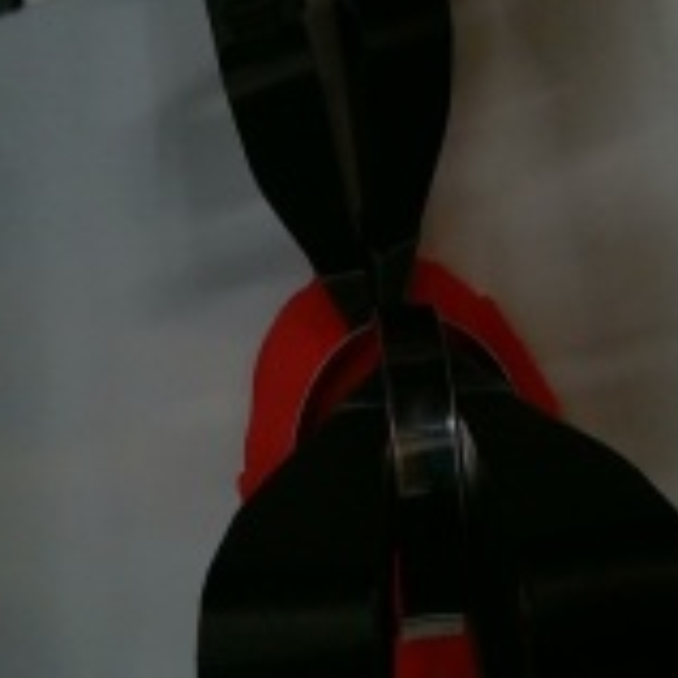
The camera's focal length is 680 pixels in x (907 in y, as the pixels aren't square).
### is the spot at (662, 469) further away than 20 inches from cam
no

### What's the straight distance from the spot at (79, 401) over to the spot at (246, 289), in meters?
approximately 0.059 meters

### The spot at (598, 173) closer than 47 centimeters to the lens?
yes

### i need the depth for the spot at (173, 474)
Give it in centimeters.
approximately 21.8 centimeters

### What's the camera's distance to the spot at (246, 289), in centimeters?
approximately 22.1 centimeters

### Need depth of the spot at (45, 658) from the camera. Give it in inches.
approximately 8.5 inches

